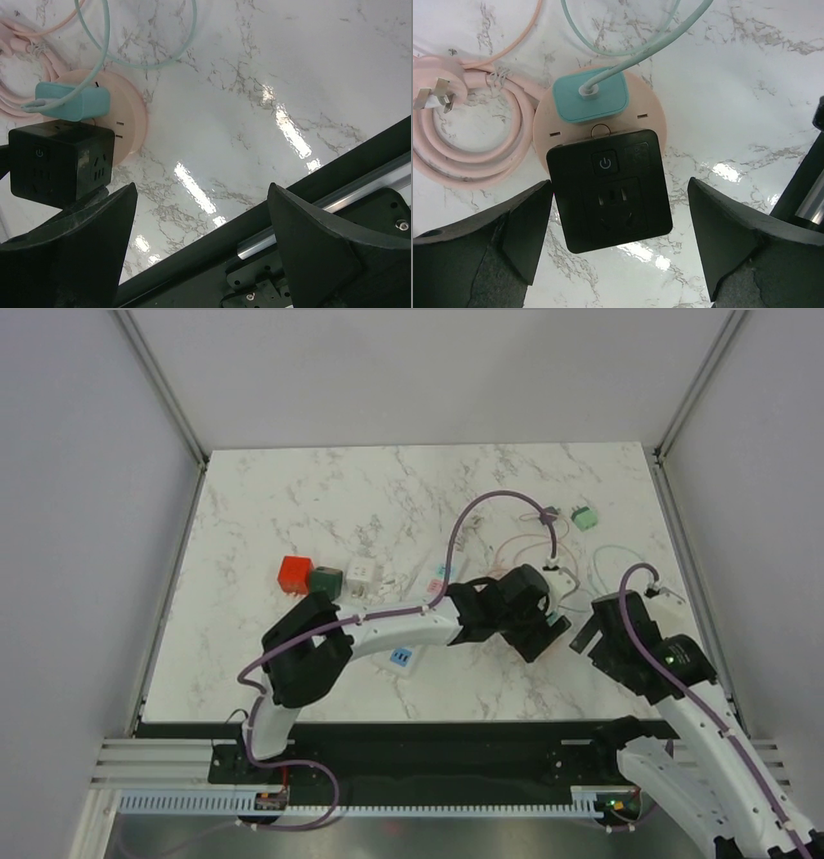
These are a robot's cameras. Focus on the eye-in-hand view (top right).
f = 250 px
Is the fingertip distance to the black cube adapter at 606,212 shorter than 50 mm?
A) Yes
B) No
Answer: A)
